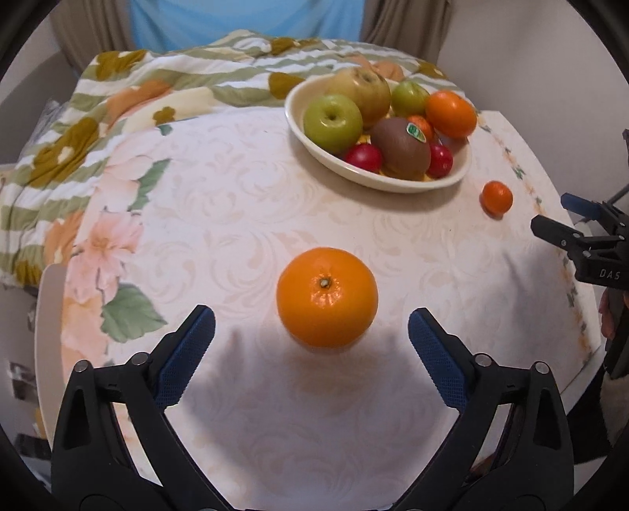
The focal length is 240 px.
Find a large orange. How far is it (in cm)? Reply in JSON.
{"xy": [326, 297], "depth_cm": 11.6}
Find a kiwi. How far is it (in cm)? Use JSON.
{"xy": [401, 148], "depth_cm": 18.2}
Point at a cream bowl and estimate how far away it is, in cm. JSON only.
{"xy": [452, 182], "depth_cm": 17.6}
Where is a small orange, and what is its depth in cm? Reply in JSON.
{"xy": [496, 197], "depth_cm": 19.2}
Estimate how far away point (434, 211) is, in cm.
20.3
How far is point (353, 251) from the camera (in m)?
0.179
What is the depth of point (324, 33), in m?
1.025
